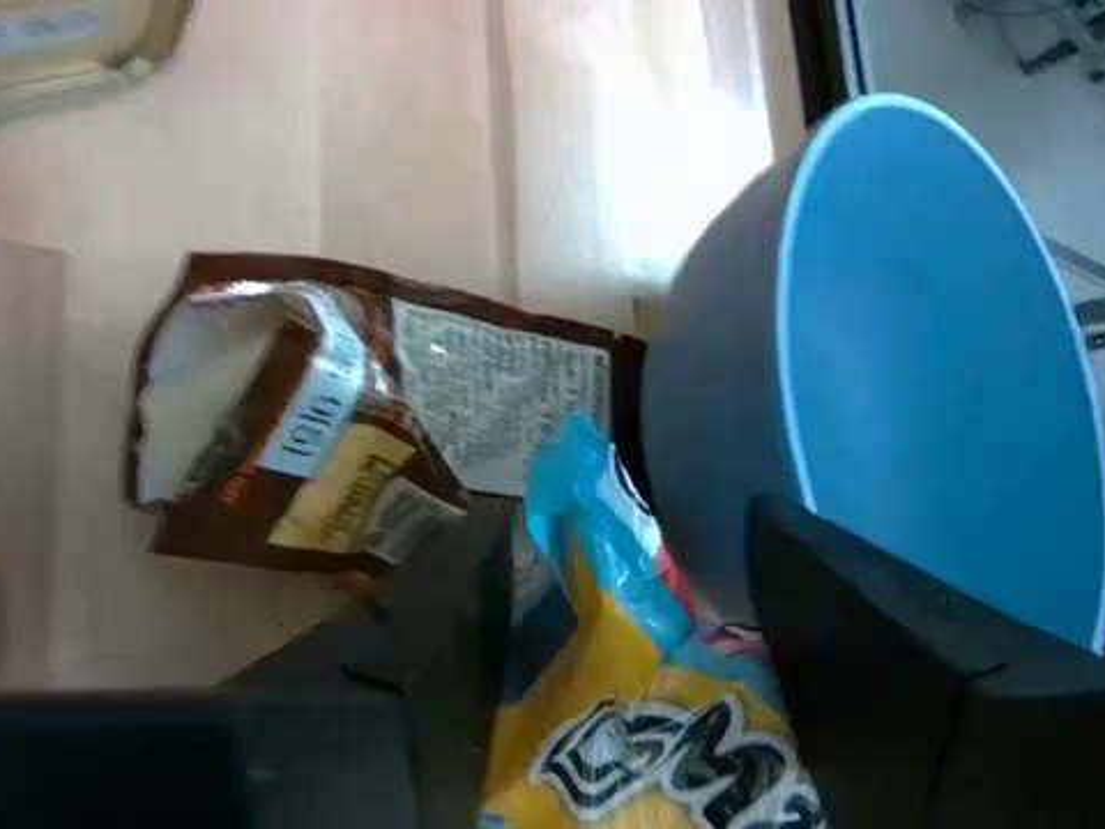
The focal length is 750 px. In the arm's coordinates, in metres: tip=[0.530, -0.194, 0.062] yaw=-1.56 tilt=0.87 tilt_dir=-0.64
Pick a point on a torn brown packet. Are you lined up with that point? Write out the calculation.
Torn brown packet: pixel (302, 450)
Where the gripper would land if lowered vertically: (445, 569)
Offset right in the picture: about -0.041 m
Offset up in the picture: about 0.013 m
Picture right, in the arm's axes = (cos(yaw), sin(yaw)) = (cos(-1.56), sin(-1.56)) = (0.011, -1.000)
Picture up, in the arm's axes = (-sin(yaw), cos(yaw)) = (1.000, 0.011)
Move = offset right * picture right + offset up * picture up = -0.041 * (0.011, -1.000) + 0.013 * (1.000, 0.011) = (0.013, 0.041) m
New position = tip + move = (0.530, -0.194) + (0.013, 0.041) = (0.543, -0.153) m
Length of the move = sqrt(0.013^2 + 0.041^2) = 0.043 m
Lined up (within 0.02 m)? 0.043 >= 0.02, so no
